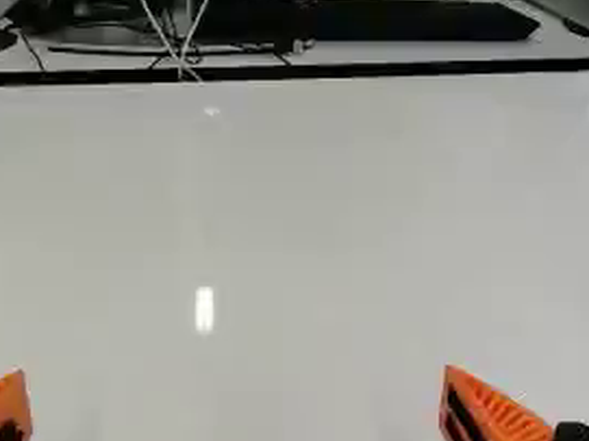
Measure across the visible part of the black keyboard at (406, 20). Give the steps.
Real size ≈ 43.1 cm
Edge pixels: (203, 20), (535, 20)
Apparent size = 535 − 203 = 332 px
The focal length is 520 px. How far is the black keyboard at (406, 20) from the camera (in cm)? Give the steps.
Depth = focal length × real size / apparent size = 520 × 43.1 / 332 = 67.5 cm
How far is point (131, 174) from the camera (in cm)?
44.2
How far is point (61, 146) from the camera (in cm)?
47.5
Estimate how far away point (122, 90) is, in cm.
56.7
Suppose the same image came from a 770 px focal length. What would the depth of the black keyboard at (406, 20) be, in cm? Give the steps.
Depth = focal length × real size / apparent size = 770 × 43.1 / 332 = 100.0 cm
